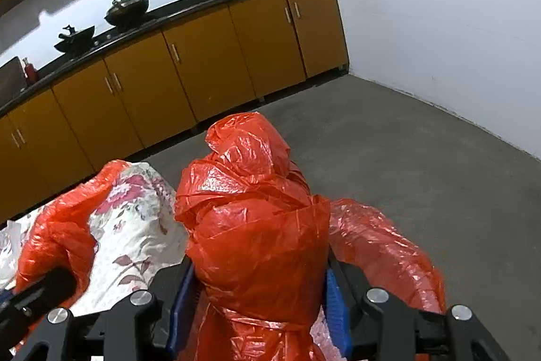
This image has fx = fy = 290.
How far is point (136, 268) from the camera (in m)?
0.33
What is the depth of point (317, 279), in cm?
9.1
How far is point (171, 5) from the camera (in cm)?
185.6
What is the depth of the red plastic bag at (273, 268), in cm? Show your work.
Real size ≈ 4.3 cm
Edge pixels: (195, 268), (325, 268)
Apparent size = 325 − 195 = 130 px
Distance = focal length × real size / apparent size = 290 × 4.3 / 130 = 9.6 cm
